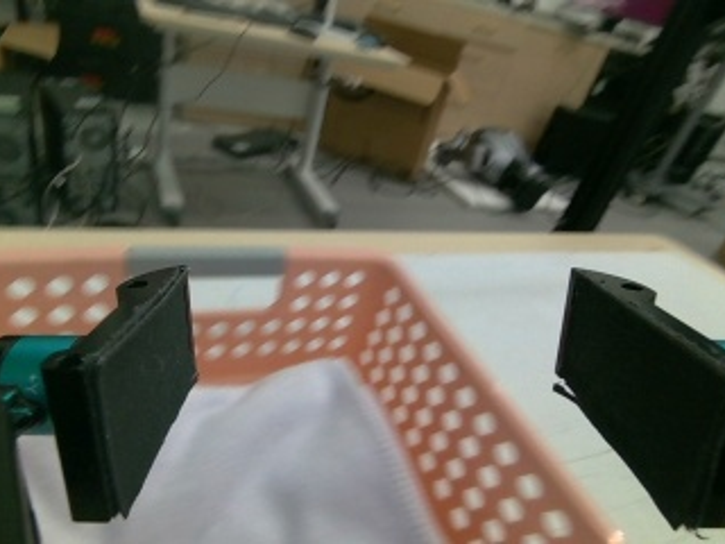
> How far off is the surface at column 286, row 395 from whoever took this picture? Report lengths in metres. Roughly is fine.
Around 0.3 m.
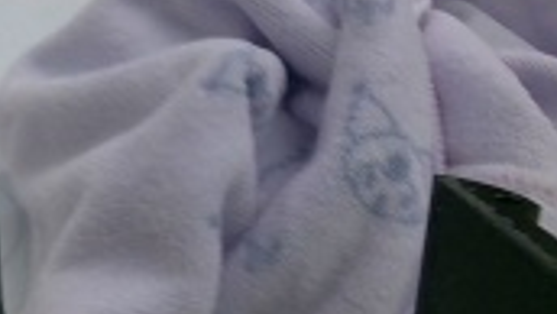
> How far off is the surface at column 59, row 17 from whoever took this picture? Report lengths in metres. Roughly is fine.
Around 0.3 m.
